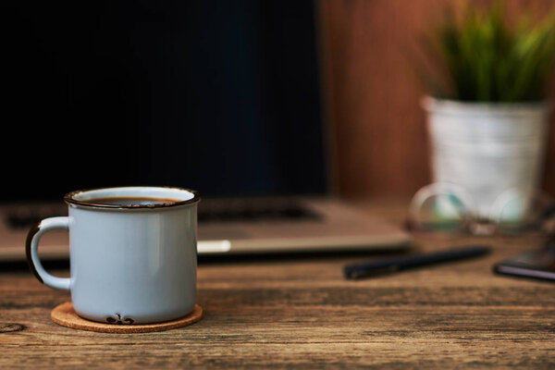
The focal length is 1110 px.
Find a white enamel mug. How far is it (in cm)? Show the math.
Position in the image: (126, 255)
Opposite edges: (28, 252), (196, 257)
Size in the image = √((196 − 28)² + (257 − 252)²) = 168 px
Actual size ≈ 10.9 cm
Depth = focal length × actual size ÷ size in the image = 1110 × 10.9 ÷ 168 = 72.0 cm
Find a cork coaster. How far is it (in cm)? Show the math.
Position in the image: (83, 324)
Opposite edges: (52, 320), (198, 320)
Size in the image = 198 − 52 = 146 px
Actual size ≈ 9.7 cm
Depth = focal length × actual size ÷ size in the image = 1110 × 9.7 ÷ 146 = 73.7 cm
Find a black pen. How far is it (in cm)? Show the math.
Position in the image: (412, 262)
Opposite edges: (345, 273), (489, 249)
Size in the image = √((489 − 345)² + (273 − 249)²) = 146 px
Actual size ≈ 11.9 cm
Depth = focal length × actual size ÷ size in the image = 1110 × 11.9 ÷ 146 = 90.5 cm
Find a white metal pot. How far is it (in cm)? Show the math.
Position in the image: (487, 147)
Opposite edges: (429, 135), (543, 159)
Size in the image = √((543 − 429)² + (159 − 135)²) = 116 px
Actual size ≈ 11.8 cm
Depth = focal length × actual size ÷ size in the image = 1110 × 11.8 ÷ 116 = 112.9 cm
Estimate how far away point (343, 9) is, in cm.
131.4
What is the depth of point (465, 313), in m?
0.783
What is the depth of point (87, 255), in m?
0.722
